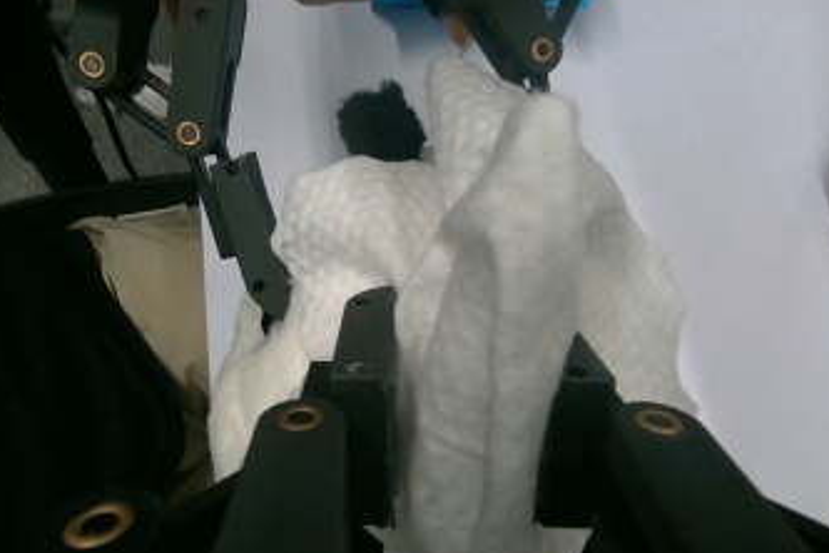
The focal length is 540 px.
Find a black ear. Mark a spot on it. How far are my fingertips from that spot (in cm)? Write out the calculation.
Where the fingertips would meet: at (435, 322), depth: about 11.2 cm
Black ear: at (382, 115), depth: about 28.1 cm
Ahead = object depth - fingertip depth = 28.1 - 11.2 = 16.9 cm
Right of the fingertips: about -1.5 cm
Down from the fingertips: about -9.8 cm
Total distance = sqrt(ahead^2 + right^2 + down^2) = sqrt(16.9^2 + (-1.5)^2 + (-9.8)^2) = 19.6 cm
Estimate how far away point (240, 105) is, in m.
0.28
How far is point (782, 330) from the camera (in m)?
0.24
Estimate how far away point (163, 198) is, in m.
0.46
